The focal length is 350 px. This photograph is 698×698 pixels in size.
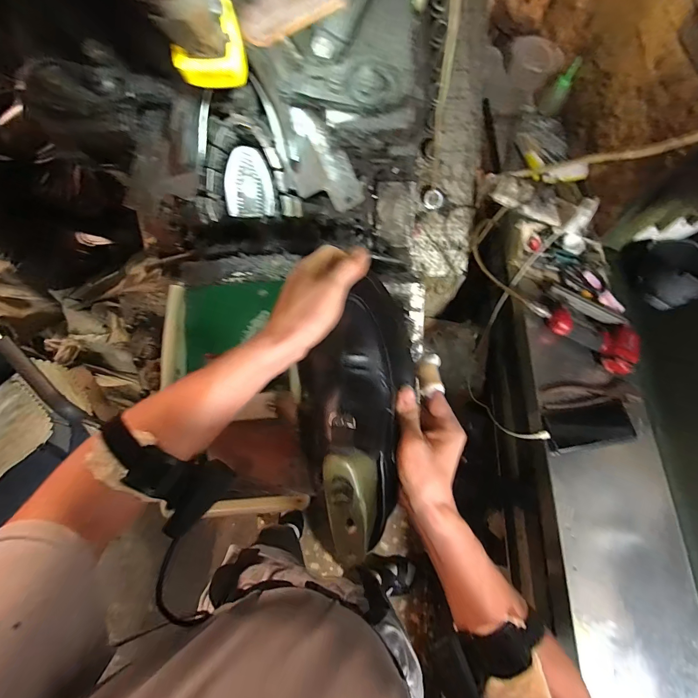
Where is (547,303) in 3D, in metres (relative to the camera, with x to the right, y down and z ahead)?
(0.469, -0.109, 0.836)

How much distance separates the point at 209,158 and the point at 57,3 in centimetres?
19.8

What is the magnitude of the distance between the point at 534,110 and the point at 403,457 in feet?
3.77

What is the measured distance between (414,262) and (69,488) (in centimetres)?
94.4

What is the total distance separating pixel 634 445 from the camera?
0.69 meters

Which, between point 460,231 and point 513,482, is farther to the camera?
point 513,482

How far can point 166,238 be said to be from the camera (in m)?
0.96

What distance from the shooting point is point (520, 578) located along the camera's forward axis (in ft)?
3.69

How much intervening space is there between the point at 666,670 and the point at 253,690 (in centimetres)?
69.1

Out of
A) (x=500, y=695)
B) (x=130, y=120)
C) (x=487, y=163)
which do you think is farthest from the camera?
(x=487, y=163)

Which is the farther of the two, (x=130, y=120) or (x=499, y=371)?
(x=499, y=371)

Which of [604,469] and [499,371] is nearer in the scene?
[604,469]

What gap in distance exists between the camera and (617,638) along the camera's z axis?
22.59 inches

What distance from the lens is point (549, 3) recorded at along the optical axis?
110.9 centimetres

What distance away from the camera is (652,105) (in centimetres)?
71.3

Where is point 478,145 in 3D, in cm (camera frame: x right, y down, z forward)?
(34.2, -53.9, 93.6)

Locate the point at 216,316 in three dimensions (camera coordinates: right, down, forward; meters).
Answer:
(-0.256, -0.064, 0.683)

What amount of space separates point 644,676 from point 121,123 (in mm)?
1096

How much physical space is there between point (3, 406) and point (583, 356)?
1.77m

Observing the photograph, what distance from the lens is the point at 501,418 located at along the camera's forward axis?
1399mm

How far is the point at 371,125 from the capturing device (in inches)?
18.00

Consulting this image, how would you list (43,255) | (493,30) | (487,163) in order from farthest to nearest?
1. (43,255)
2. (493,30)
3. (487,163)

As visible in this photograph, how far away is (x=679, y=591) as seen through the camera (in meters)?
0.60
